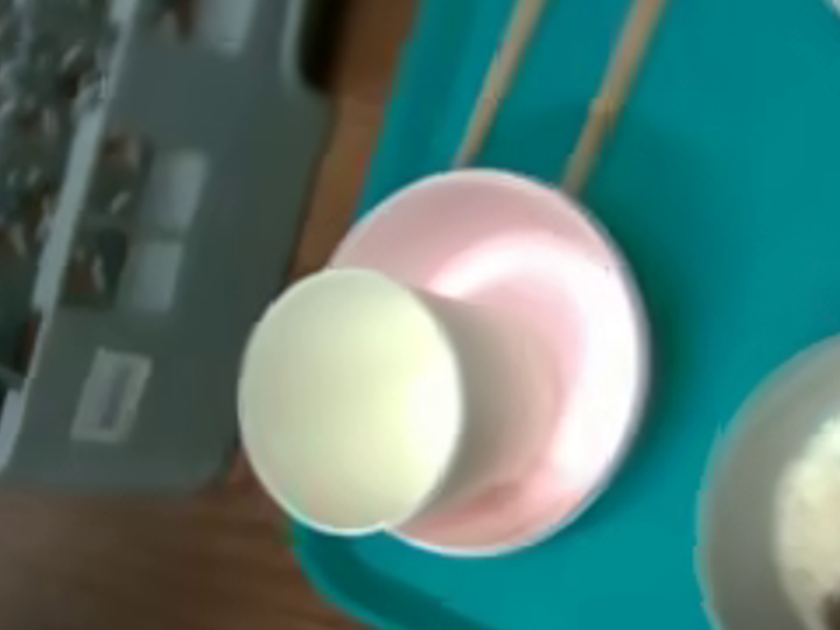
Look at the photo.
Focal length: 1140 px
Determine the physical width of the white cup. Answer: 0.090 metres.
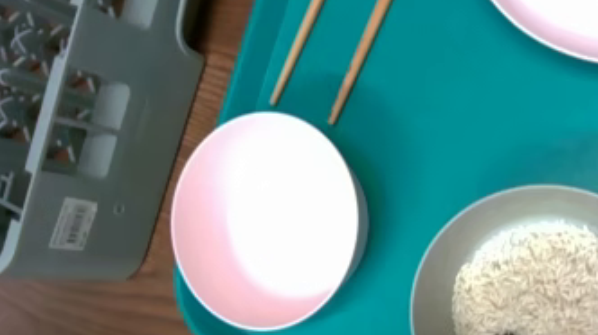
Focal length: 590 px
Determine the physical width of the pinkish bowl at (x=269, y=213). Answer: 0.116 metres.
